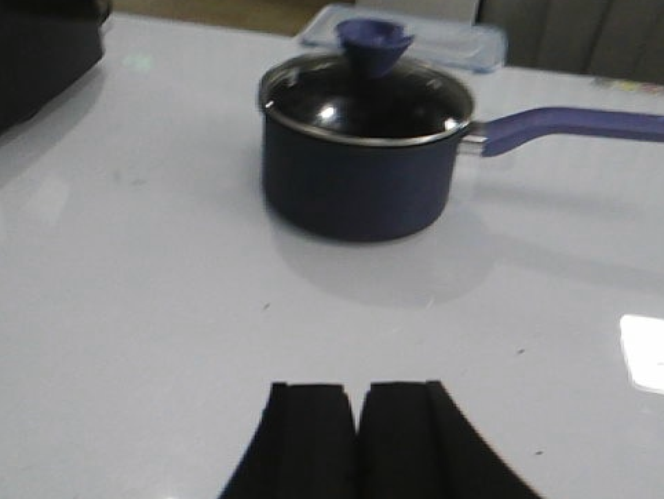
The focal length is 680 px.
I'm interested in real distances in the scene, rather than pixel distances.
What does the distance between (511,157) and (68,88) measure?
0.470m

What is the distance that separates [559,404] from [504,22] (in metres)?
1.265

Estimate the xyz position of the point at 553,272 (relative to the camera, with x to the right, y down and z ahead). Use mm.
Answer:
(171, 18, 523)

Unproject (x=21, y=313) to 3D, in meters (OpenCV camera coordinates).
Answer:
(-0.199, 0.041, 0.442)

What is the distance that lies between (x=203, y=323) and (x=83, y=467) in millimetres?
122

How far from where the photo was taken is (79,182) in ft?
1.902

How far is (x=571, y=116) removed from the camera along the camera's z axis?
20.41 inches

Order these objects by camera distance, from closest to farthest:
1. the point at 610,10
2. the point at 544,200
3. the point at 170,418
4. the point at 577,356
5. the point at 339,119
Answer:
the point at 170,418
the point at 577,356
the point at 339,119
the point at 544,200
the point at 610,10

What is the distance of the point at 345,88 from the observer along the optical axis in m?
0.537

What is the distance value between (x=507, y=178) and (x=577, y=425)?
0.300m

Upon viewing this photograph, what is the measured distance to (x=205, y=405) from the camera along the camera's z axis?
390mm

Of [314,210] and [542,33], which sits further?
[542,33]

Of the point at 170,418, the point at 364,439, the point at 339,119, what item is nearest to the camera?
the point at 364,439

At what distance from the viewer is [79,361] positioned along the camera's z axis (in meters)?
0.411

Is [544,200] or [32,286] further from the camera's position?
[544,200]

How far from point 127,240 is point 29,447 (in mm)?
191

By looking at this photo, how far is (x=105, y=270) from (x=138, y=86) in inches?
13.18

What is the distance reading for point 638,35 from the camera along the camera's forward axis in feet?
4.633

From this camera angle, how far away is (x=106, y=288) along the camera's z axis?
0.468 metres

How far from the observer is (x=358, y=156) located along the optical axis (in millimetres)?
485

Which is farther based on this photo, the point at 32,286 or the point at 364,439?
the point at 32,286

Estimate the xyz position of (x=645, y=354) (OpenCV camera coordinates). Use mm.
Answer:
(209, 70, 452)

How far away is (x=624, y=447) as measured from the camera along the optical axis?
0.386m
